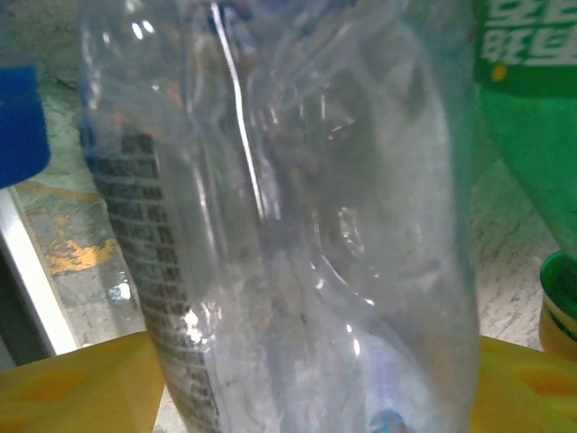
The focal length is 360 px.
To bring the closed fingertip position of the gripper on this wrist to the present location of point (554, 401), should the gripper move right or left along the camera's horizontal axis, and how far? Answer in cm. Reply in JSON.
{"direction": "right", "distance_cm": 4.1}

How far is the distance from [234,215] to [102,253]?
4.7 centimetres

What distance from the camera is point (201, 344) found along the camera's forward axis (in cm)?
7.2

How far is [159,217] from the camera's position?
0.068 m

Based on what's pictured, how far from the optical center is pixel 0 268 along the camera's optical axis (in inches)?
3.69

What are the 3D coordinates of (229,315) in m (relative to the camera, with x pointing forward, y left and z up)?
(0.073, 0.013, -0.020)

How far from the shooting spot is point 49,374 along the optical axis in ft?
0.230

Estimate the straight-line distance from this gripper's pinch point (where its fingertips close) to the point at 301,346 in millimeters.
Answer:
17

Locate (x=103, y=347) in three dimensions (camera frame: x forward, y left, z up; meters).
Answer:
(0.080, 0.043, -0.030)

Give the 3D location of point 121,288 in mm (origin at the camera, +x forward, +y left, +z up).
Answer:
(101, 49, -20)

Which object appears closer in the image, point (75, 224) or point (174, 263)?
point (174, 263)

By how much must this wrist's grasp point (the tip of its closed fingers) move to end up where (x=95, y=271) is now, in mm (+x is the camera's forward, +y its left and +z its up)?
(5, 56, 20)

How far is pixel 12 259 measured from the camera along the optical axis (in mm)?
93

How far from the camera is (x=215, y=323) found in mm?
71

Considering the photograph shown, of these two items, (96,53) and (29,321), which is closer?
(96,53)

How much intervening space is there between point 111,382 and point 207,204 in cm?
3.9

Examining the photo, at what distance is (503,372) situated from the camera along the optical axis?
6.6 cm

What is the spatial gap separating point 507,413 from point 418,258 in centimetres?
3.5

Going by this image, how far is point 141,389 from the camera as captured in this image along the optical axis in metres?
0.080

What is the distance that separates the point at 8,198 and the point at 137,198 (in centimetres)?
4.4

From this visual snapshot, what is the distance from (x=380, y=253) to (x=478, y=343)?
0.096 ft

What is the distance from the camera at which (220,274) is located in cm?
7.2

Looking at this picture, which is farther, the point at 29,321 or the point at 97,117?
the point at 29,321
